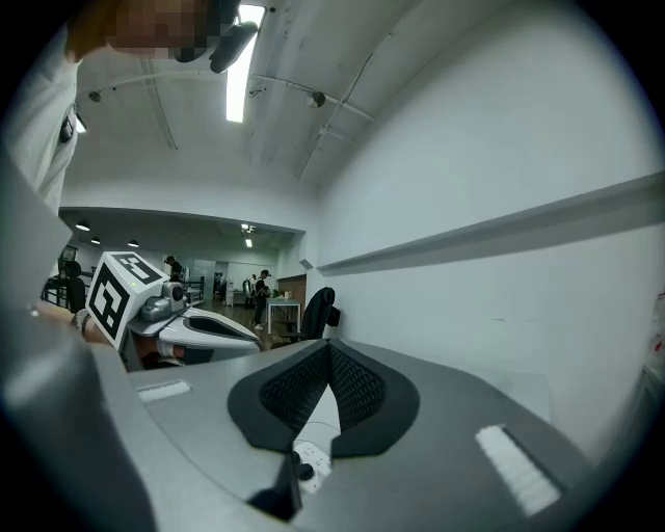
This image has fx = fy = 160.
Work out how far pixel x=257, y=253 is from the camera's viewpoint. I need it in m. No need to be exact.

Somewhere near 5.77 metres.

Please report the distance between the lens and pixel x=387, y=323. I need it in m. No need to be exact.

It's about 1.31 metres away.

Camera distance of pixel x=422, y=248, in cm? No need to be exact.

I'd estimate 111 centimetres.

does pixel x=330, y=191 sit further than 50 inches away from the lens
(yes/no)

Yes

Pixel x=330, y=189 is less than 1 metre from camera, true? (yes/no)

No

